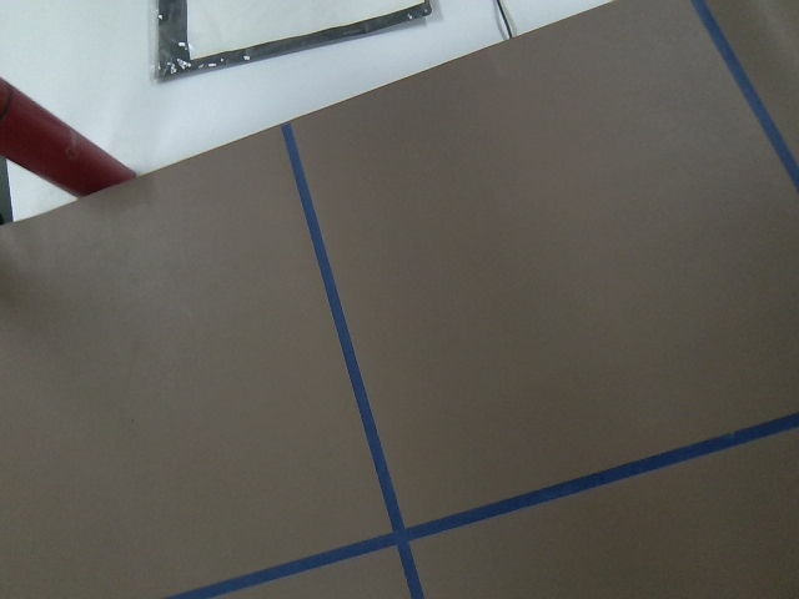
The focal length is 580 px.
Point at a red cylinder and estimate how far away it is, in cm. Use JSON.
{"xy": [50, 149], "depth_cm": 53.1}
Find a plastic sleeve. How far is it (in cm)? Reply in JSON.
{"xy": [289, 30], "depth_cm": 69.3}
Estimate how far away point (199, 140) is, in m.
0.668
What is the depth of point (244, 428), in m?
0.503
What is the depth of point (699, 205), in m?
0.484
